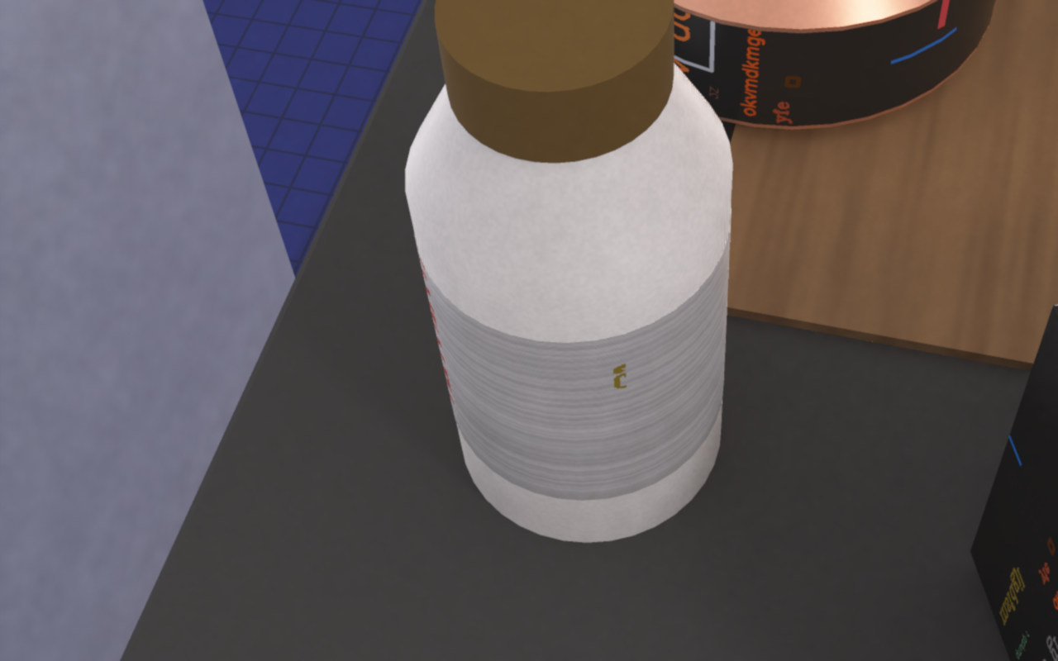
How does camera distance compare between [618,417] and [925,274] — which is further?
[925,274]

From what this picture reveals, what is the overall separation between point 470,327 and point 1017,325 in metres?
0.112

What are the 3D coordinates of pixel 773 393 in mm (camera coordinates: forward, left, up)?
(280, -44, -11)

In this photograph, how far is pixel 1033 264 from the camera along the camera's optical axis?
0.289 meters

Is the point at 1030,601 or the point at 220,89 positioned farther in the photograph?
the point at 220,89

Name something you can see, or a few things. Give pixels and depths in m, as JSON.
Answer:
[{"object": "bottle", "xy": [575, 259], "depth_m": 0.206}]

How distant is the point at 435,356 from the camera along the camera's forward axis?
29.1cm

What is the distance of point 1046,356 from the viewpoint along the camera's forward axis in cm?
20.5

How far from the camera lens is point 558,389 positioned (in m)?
0.227

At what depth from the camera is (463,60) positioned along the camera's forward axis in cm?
19.2

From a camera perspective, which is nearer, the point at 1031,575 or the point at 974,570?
the point at 1031,575

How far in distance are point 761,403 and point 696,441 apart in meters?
0.029

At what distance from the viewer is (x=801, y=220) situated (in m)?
0.299

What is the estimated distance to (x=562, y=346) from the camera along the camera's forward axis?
218 mm

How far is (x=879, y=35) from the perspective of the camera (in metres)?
0.288

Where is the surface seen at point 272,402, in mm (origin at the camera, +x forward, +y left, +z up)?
(287, 47, -13)

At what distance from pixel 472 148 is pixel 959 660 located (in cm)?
11.6

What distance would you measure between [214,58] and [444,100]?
84.9cm
